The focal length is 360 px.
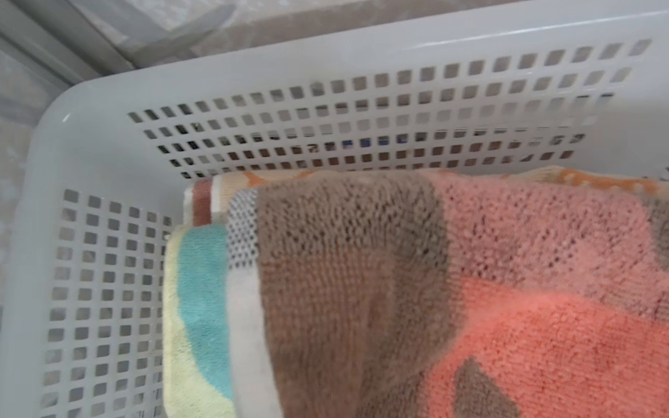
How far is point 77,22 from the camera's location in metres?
0.201

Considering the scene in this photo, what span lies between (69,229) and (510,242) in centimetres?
21.7

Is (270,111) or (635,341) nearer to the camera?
(635,341)

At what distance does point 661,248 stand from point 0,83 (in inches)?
11.60

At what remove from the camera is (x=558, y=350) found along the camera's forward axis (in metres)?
0.108

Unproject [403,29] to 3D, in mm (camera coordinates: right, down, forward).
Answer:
(29, -73, 169)

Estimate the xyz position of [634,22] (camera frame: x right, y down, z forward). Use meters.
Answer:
(0.116, -0.067, 0.159)

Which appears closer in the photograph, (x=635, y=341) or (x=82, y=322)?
(x=635, y=341)

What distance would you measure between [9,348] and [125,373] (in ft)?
0.212

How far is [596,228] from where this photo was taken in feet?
0.333

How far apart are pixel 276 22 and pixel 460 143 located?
0.410 feet

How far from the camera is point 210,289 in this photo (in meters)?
0.191

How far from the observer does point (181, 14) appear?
0.688 feet

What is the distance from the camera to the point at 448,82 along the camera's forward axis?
18.1 cm

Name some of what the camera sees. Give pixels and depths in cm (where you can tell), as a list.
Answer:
- orange towel (578,178)
- teal towel (202,312): 19.2 cm

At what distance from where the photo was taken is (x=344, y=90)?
7.35 inches

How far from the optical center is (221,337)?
0.191 meters

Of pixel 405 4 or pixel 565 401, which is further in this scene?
pixel 405 4
